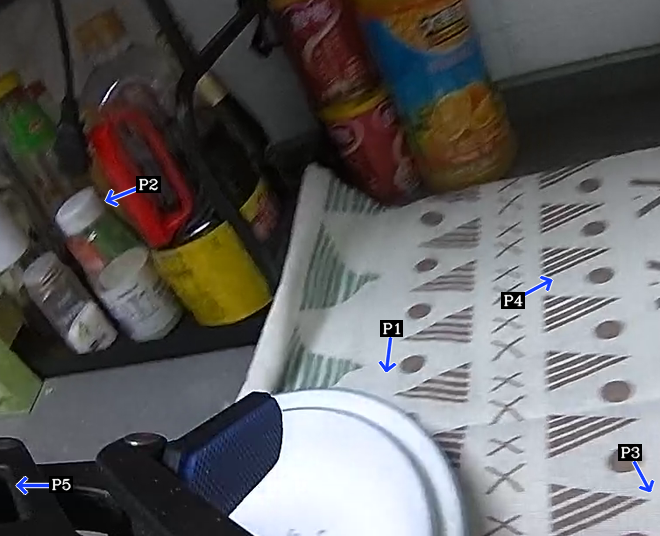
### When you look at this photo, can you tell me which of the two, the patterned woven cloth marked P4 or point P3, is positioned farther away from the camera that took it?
The patterned woven cloth marked P4

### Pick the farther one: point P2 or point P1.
Point P2

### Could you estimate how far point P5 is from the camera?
8.0 centimetres

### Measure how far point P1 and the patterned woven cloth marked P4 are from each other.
12.0 centimetres

